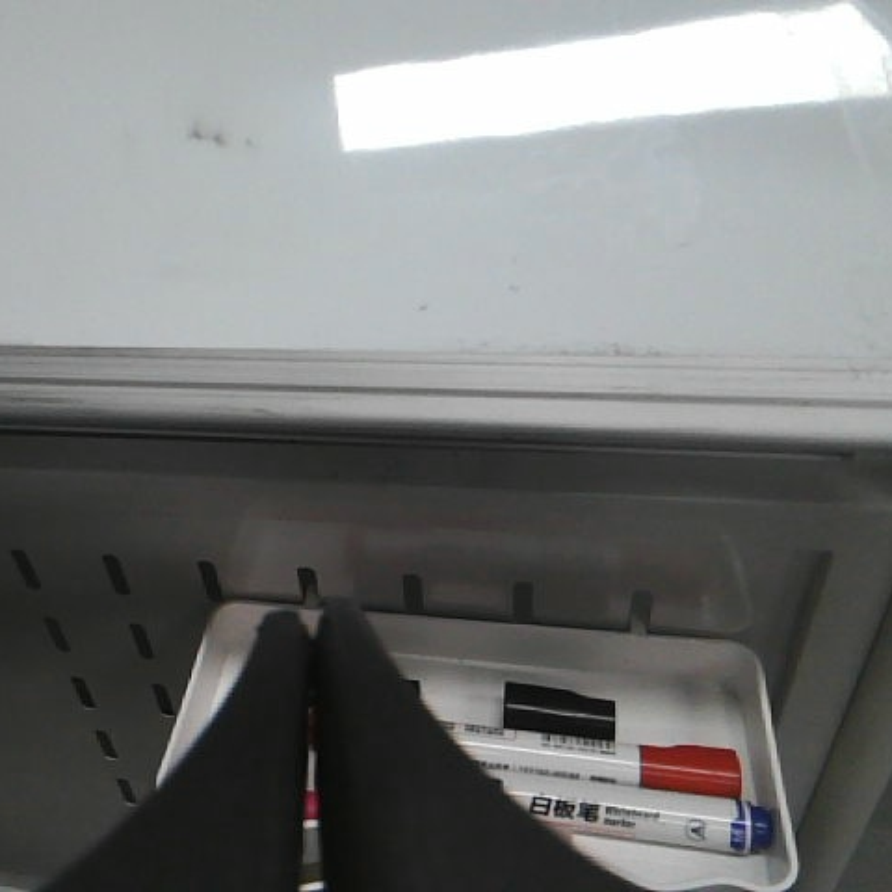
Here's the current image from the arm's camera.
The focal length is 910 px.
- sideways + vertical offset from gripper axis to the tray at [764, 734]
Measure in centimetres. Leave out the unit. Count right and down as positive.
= +14.9, +12.9
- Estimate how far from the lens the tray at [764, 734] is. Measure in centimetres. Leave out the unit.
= 30.1
